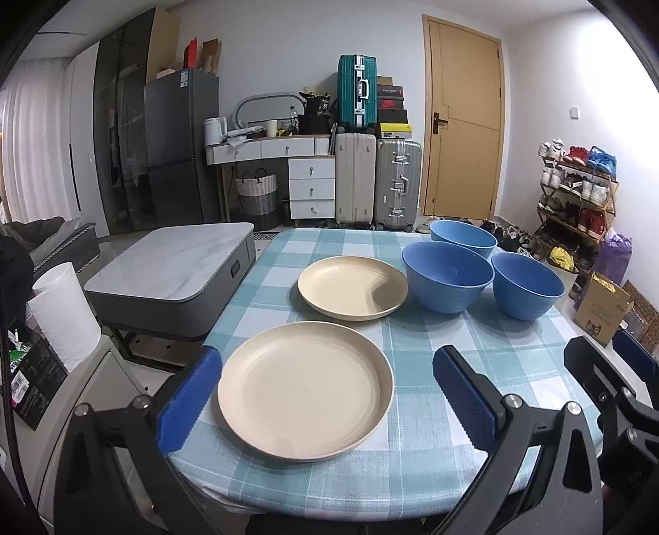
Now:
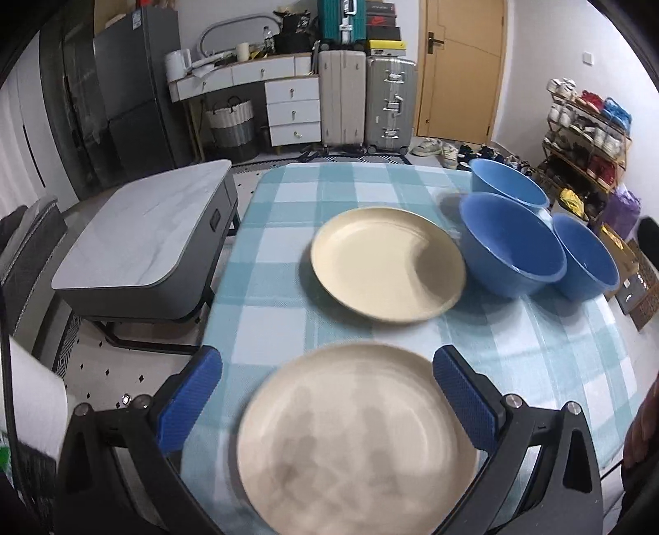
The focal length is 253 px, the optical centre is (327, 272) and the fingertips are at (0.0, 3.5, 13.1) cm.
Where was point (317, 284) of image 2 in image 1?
[300, 298]
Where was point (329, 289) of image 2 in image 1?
[307, 299]
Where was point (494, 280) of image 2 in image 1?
[431, 298]
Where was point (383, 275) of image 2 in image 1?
[347, 296]
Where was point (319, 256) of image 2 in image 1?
[304, 283]
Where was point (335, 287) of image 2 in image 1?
[311, 298]
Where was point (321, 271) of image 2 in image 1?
[304, 291]
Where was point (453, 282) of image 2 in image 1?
[397, 299]
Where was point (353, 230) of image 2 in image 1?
[331, 269]
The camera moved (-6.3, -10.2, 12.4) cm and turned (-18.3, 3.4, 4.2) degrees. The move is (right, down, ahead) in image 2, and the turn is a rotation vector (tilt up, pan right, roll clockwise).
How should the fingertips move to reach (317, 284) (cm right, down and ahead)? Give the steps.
In image 1: (300, 298)
Lens distortion: small
With the camera's turn undone = (300, 298) rotated by (18.3, -3.4, -4.2) degrees = (283, 219)
Parallax in y = 219 - 284 = -65 px
Pixels from centre = 219 - 272 = -53 px
Depth = (focal length × move down - pixels from centre × move ahead) / parallax = (253 × (-10.2) - (-53) × 12.4) / (-65) = (-2580.6 - (-657.2)) / (-65) = -1923.4 / (-65) = 29.6 cm
Right of the camera = (x - centre x) × depth / focal length = (317 - 327) × 29.6 / 253 = -1.2 cm
Down from the camera = (y - centre y) × depth / focal length = (284 - 272) × 29.6 / 253 = 1.4 cm
From the fingertips = (right, down, depth) - fingertips = (-1.2, 1.4, 29.6) - (0.0, 3.5, 13.1) = (-1.2, -2.1, 16.5) cm
Would closing now pinch that exact spot? no
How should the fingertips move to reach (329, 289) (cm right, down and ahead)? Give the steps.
In image 1: (307, 299)
Lens distortion: small
With the camera's turn undone = (307, 299) rotated by (18.3, -3.4, -4.2) degrees = (290, 219)
Parallax in y = 219 - 289 = -70 px
Pixels from centre = 219 - 272 = -53 px
Depth = (focal length × move down - pixels from centre × move ahead) / parallax = (253 × (-10.2) - (-53) × 12.4) / (-70) = (-2580.6 - (-657.2)) / (-70) = -1923.4 / (-70) = 27.5 cm
Right of the camera = (x - centre x) × depth / focal length = (329 - 327) × 27.5 / 253 = 0.2 cm
Down from the camera = (y - centre y) × depth / focal length = (289 - 272) × 27.5 / 253 = 1.8 cm
From the fingertips = (right, down, depth) - fingertips = (0.2, 1.8, 27.5) - (0.0, 3.5, 13.1) = (0.2, -1.7, 14.4) cm
Would closing now pinch that exact spot? no
